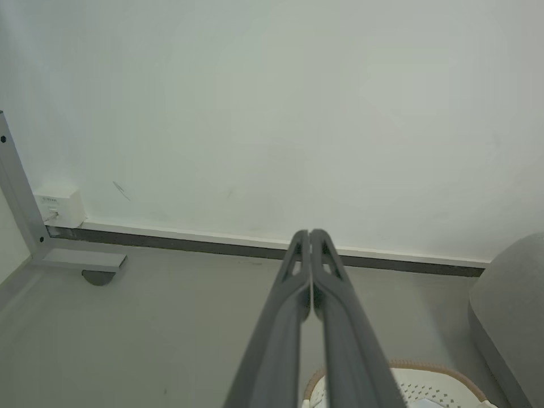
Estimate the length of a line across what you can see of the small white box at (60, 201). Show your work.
Real span ≈ 9.8 cm
Edge pixels: (60, 186), (60, 226)
Apparent span = 226 - 186 = 40 px
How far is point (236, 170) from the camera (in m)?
0.66
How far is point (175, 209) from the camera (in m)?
0.71
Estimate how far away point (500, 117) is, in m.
0.63
